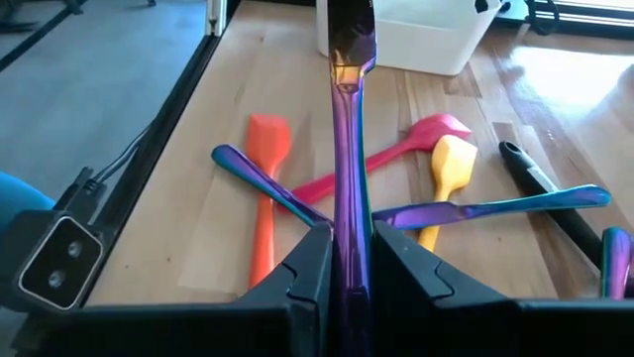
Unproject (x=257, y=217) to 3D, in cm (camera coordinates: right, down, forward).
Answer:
(-5.0, 3.0, 24.2)

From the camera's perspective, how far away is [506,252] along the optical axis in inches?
9.56

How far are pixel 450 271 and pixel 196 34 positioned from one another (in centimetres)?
220.6

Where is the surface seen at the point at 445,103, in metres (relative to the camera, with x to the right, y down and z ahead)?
(0.135, -0.082, 0.352)

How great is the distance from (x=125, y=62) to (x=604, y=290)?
6.752 feet

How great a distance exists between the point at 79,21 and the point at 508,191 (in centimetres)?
254.9

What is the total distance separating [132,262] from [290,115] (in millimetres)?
187

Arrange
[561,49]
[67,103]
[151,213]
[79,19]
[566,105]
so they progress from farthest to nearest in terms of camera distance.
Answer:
[79,19] → [67,103] → [561,49] → [566,105] → [151,213]

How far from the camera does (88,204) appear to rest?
209 mm

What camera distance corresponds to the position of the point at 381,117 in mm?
330

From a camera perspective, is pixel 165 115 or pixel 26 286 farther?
pixel 165 115

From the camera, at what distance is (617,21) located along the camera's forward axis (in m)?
0.474

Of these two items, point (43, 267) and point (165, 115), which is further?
point (165, 115)

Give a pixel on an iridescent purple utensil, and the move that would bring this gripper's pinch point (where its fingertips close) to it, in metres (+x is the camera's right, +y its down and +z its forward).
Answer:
[346,118], offset (-0.002, -0.039, 0.002)

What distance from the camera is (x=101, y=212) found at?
237 mm

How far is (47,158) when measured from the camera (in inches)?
49.64

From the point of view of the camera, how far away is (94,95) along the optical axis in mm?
1513

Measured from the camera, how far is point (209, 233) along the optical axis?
234 mm
